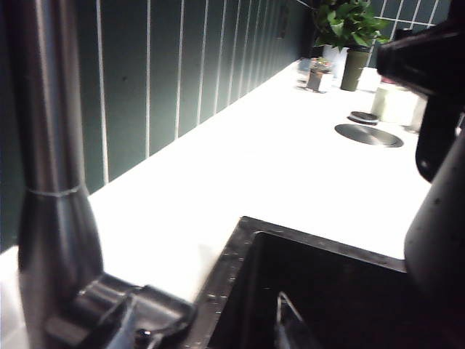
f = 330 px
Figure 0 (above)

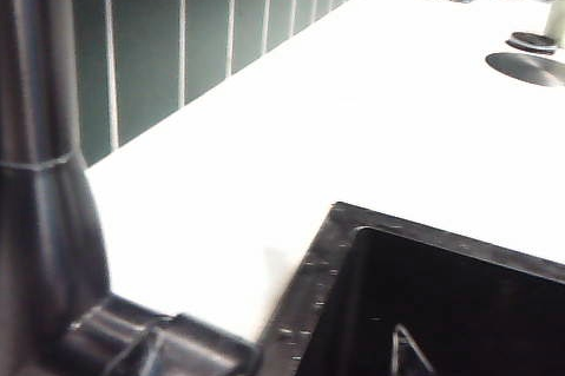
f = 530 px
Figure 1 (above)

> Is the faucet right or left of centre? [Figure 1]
Left
